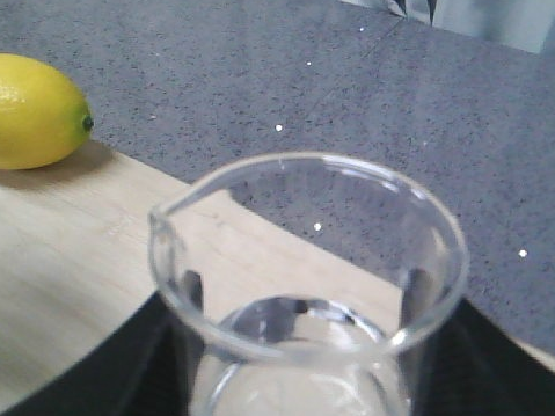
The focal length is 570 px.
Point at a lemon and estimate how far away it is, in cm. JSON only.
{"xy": [9, 111], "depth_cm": 29.8}
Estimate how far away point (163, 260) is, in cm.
10.7
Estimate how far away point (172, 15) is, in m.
0.555
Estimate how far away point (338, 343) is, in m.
0.127
